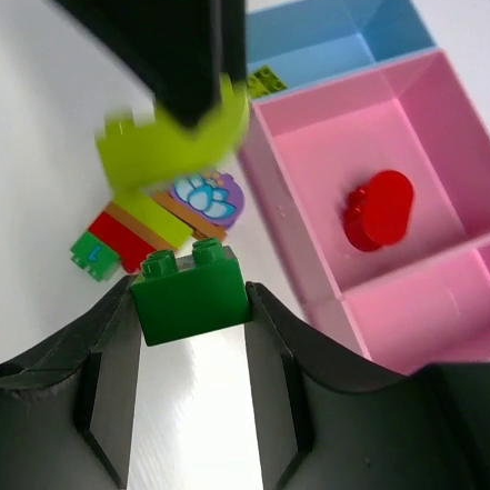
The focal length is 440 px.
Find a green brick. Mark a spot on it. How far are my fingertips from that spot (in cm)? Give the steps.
Where the fingertips would meet: at (192, 292), depth ≈ 14.9 cm
Green brick: at (193, 295), depth ≈ 12.4 cm
Forward = object depth - fingertip depth = 12.4 - 14.9 = -2.5 cm
Right of the fingertips ≈ 0.1 cm
Down from the fingertips ≈ -0.3 cm
Total distance = sqrt(forward^2 + right^2 + down^2) = sqrt((-2.5)^2 + 0.1^2 + (-0.3)^2) = 2.5 cm
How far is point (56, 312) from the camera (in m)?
0.332
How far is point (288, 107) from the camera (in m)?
0.334
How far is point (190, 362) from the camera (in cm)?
33.2
